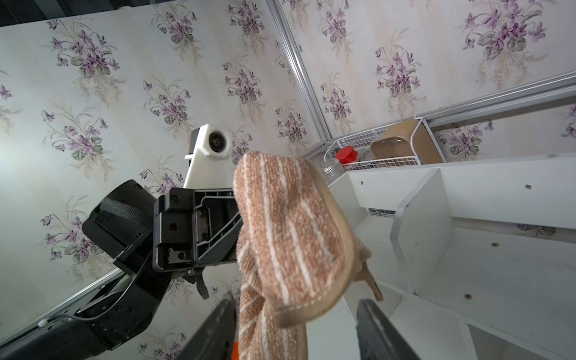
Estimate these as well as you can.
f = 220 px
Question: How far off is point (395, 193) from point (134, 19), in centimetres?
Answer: around 73.4 cm

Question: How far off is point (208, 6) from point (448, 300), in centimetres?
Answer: around 85.4 cm

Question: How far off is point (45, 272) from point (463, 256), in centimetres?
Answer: around 80.4 cm

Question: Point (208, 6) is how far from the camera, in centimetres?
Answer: around 67.4 cm

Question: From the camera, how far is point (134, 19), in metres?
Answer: around 0.578 m

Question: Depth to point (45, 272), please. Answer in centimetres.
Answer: around 49.2 cm

